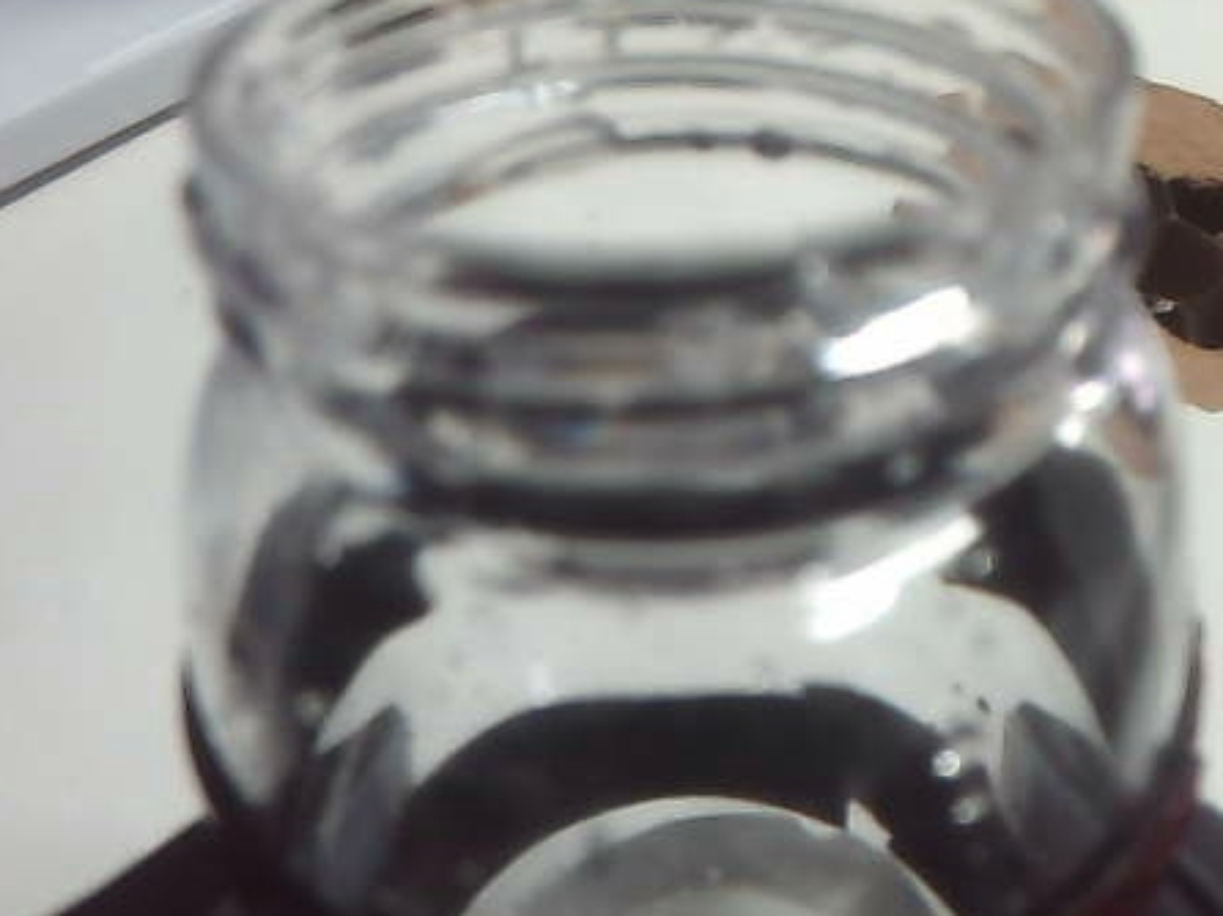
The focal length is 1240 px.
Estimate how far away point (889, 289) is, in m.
0.238
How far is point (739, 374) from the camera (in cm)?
22.9
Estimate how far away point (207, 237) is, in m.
0.264
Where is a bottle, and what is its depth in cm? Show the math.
Position in the image: (648, 478)
Opposite edges: (190, 495), (1177, 495)
Span in the image = 1177 - 190 = 987 px
Physical span ≈ 17.0 cm
Distance = focal length * physical span / span in the image = 1240 * 17.0 / 987 = 21.4 cm
